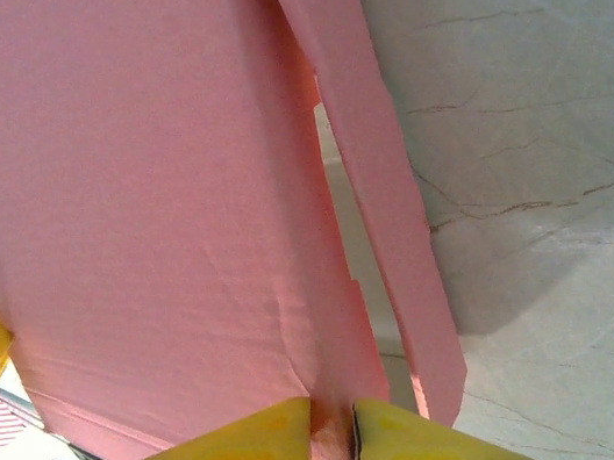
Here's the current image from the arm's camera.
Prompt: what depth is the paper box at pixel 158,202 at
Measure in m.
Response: 0.109 m.

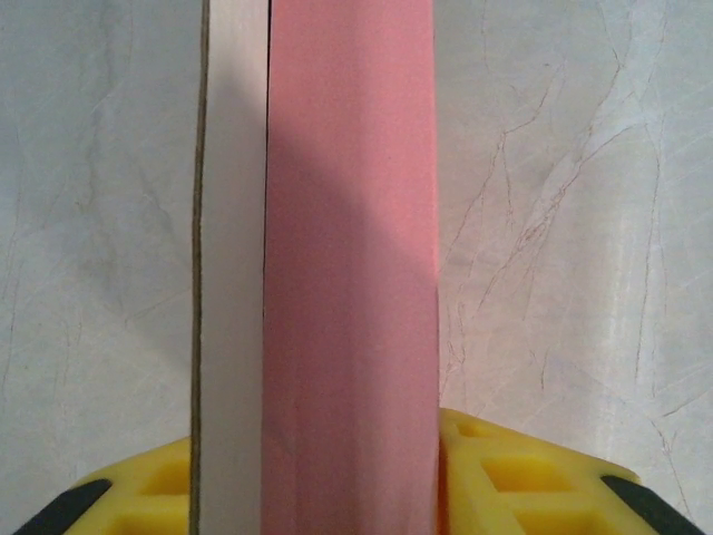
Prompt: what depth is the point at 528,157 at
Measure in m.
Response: 0.202 m.

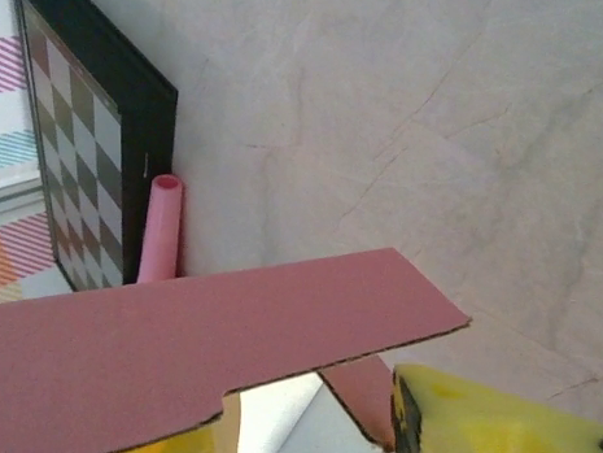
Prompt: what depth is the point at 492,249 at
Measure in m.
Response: 0.197 m.

